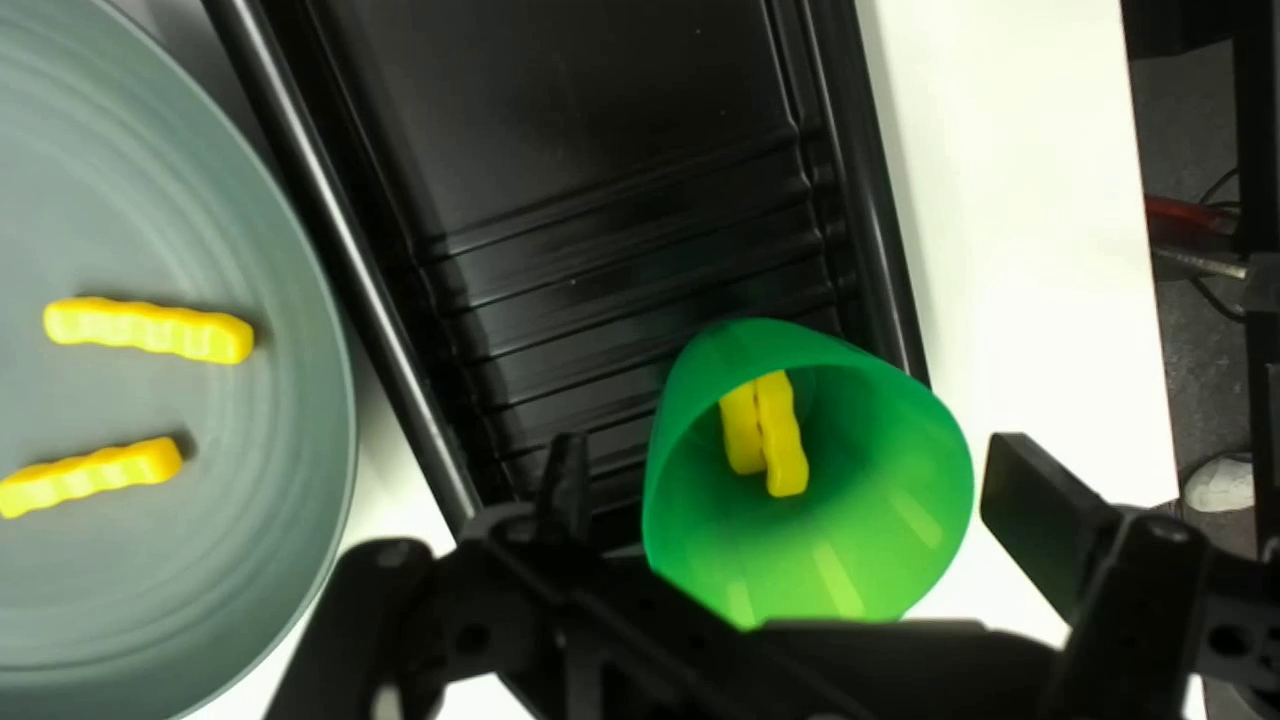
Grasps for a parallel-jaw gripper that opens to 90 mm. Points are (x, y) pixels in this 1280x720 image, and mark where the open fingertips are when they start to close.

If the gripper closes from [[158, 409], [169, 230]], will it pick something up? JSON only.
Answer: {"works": true}

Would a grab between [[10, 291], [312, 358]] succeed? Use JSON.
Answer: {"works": false, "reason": "blocked"}

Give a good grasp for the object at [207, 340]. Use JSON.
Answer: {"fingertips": [[165, 380], [166, 266]]}

